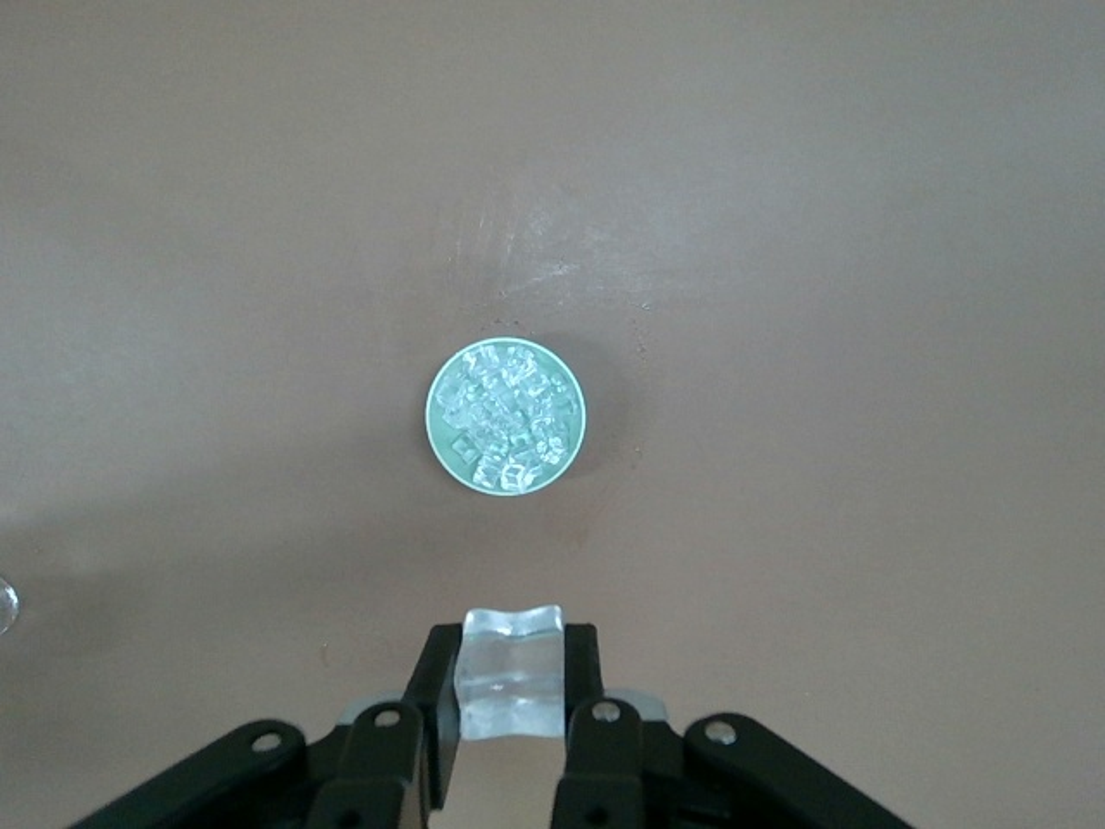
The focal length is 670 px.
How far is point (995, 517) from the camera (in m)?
0.628
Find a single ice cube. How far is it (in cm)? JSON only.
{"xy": [510, 665], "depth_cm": 14.2}
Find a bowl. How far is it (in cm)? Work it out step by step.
Position in the image: (435, 415)
Opposite edges: (425, 417), (586, 417)
Apparent size = 586 - 425 = 161 px
Physical size ~ 13.5 cm
Distance from the camera = focal length * physical size / apparent size = 670 * 13.5 / 161 = 56.2 cm
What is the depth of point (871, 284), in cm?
59.5
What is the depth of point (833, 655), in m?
0.650
